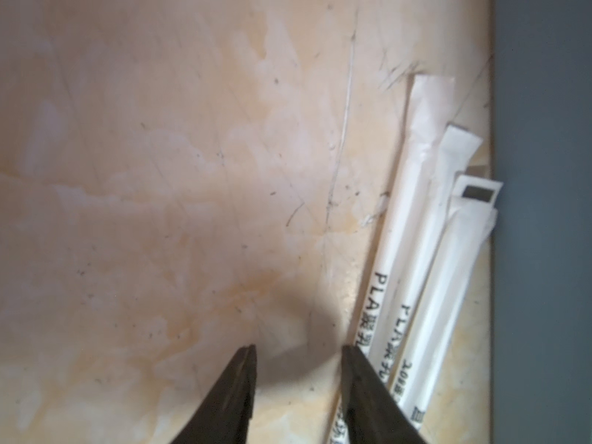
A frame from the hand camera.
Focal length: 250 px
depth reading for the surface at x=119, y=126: 8.4 cm.
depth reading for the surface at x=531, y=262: 8.2 cm.
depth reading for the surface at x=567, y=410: 7.5 cm.
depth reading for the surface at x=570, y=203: 6.8 cm.
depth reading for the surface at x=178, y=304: 9.6 cm.
